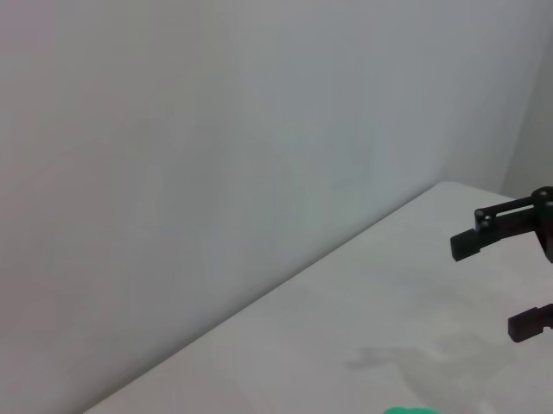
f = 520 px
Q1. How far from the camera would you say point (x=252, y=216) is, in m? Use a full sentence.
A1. The estimated depth of point (x=252, y=216) from the camera is 0.494 m.

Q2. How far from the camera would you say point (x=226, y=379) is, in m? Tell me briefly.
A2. The z-distance from the camera to point (x=226, y=379) is 0.425 m.

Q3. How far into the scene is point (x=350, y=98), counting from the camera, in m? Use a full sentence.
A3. From the look of it, point (x=350, y=98) is 0.540 m from the camera.

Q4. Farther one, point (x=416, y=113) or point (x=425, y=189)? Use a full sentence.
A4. Between point (x=425, y=189) and point (x=416, y=113), the one that lies farther from the camera is point (x=425, y=189).

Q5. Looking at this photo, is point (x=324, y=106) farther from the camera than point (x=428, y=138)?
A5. Nope

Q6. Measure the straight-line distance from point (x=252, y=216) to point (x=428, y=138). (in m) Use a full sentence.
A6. Point (x=428, y=138) lies at a distance from point (x=252, y=216) of about 0.346 m.

